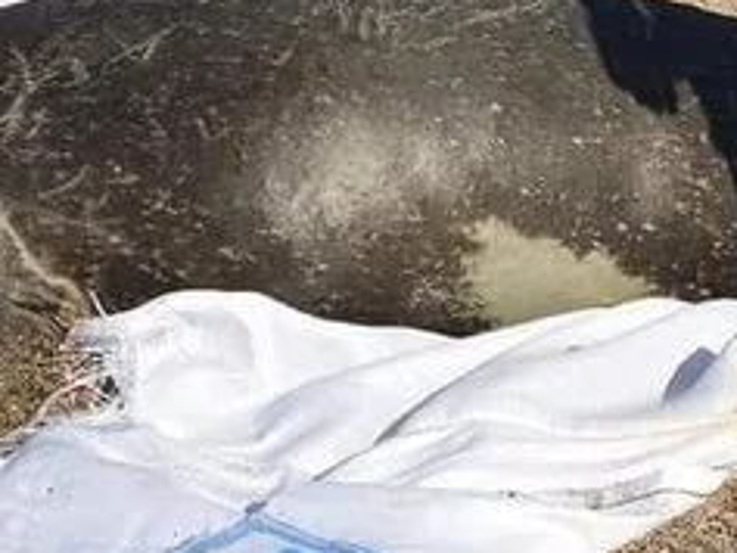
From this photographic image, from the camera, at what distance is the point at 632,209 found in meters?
4.69

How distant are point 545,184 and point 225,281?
0.59 meters

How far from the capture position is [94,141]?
4.50m

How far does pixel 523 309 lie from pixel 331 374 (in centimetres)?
42

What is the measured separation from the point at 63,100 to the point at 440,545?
1083 mm

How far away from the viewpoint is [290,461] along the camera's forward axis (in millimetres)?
4266

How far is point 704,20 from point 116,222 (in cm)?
122

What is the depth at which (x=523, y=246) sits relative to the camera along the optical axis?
466 centimetres

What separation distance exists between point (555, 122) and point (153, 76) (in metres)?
0.71

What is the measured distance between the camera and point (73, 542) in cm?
395

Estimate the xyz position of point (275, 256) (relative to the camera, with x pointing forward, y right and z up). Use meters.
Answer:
(4.53, -0.16, 0.03)

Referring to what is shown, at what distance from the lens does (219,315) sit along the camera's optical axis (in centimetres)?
446

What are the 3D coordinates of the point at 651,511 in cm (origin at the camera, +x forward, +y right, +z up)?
(423, 44, -37)

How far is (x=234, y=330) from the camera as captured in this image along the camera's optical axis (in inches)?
176

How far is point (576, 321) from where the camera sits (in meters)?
4.63

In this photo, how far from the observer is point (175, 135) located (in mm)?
4517

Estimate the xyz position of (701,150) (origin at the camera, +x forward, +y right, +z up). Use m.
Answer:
(4.74, 0.59, 0.22)

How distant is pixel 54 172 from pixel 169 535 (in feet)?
2.61
